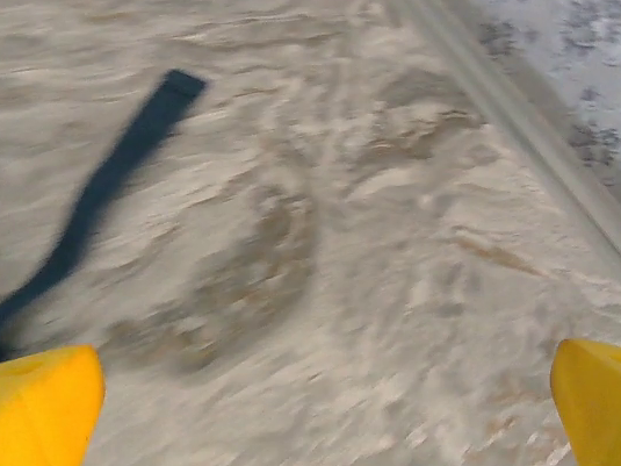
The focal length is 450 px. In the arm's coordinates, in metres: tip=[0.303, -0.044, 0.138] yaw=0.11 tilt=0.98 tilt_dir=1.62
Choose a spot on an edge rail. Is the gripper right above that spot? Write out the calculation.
Edge rail: at (507, 113)
Spot straight below the gripper: (306, 416)
Error right in the picture ≈ 0.136 m
Error up in the picture ≈ 0.183 m
Picture right, in the arm's axes = (cos(yaw), sin(yaw)) = (cos(0.11), sin(0.11)) = (0.994, 0.110)
Picture up, in the arm's axes = (-sin(yaw), cos(yaw)) = (-0.110, 0.994)
Move = error right × picture right + error up × picture up = 0.136 × (0.994, 0.110) + 0.183 × (-0.110, 0.994) = (0.115, 0.197) m
Target = tip + move = (0.303, -0.044) + (0.115, 0.197) = (0.418, 0.153) m
Length of the move = √(0.115² + 0.197²) = 0.228 m
Lined up (within 0.02 m)? 0.228 ≥ 0.02, so no
